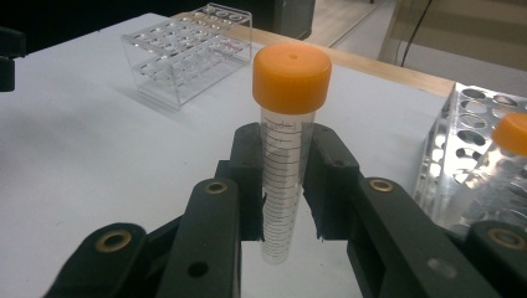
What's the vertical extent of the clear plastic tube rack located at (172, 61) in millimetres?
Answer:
74 mm
